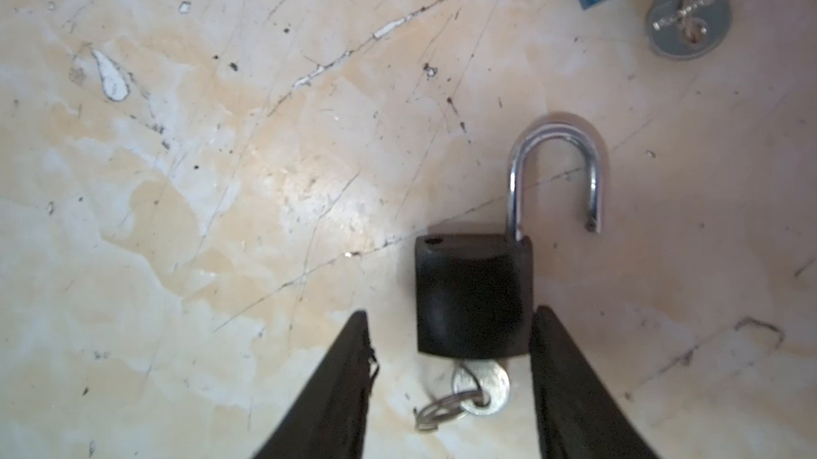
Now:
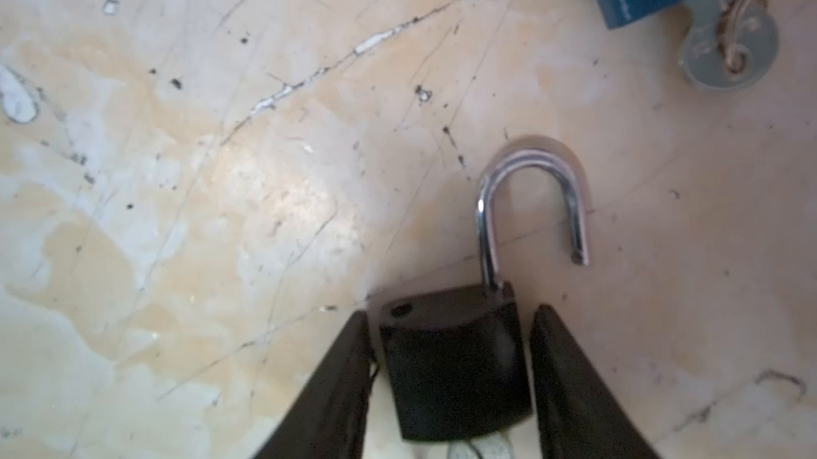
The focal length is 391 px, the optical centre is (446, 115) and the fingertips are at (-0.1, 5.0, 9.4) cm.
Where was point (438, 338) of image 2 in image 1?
[463, 266]
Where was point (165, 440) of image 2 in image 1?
[220, 365]
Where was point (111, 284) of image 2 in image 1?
[181, 231]
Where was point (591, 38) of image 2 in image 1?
[570, 19]
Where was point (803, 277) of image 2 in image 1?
[775, 230]
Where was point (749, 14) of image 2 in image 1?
out of view
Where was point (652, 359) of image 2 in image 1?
[636, 305]
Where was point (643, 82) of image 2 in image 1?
[618, 55]
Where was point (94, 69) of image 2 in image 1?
[171, 56]
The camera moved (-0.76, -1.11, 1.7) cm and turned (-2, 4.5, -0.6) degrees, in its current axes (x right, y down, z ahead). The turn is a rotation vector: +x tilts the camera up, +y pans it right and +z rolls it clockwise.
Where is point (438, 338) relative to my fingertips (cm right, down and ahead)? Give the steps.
In image 1: (463, 266)
Lens distortion: small
With the camera's turn undone = (463, 266) rotated by (2, -4.5, 0.6) degrees = (431, 250)
Disparity in y = 250 − 338 = -88 px
Pixels from centre = 250 − 115 = 135 px
Depth = (focal length × move down − pixels from centre × move ahead) ÷ disparity = (391 × (-1.11) − 135 × 1.7) ÷ (-88) = (-434.01 − 229.5) ÷ (-88) = -663.51 ÷ (-88) = 7.5 cm
Right of the camera ≈ -0.2 cm
Down from the camera ≈ 4.0 cm
From the fingertips = (right, down, depth) − fingertips = (-0.2, 4.0, 7.5) − (-0.1, 5.0, 9.4) = (-0.1, -1.0, -1.9) cm
Is that point where the fingertips would close? maybe
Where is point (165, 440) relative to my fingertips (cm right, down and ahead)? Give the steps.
In image 1: (220, 365)
Lens distortion: small
With the camera's turn undone = (220, 365) rotated by (2, -4.5, 0.6) degrees = (180, 356)
Disparity in y = 356 − 440 = -84 px
Pixels from centre = 356 − 115 = 241 px
Depth = (focal length × move down − pixels from centre × move ahead) ÷ disparity = (391 × (-1.11) − 241 × 1.7) ÷ (-84) = (-434.01 − 409.7) ÷ (-84) = -843.71 ÷ (-84) = 10.0 cm
Right of the camera ≈ -7.3 cm
Down from the camera ≈ 7.8 cm
From the fingertips = (right, down, depth) − fingertips = (-7.3, 7.8, 10.0) − (-0.1, 5.0, 9.4) = (-7.2, 2.8, 0.6) cm
Is that point where the fingertips would close? no
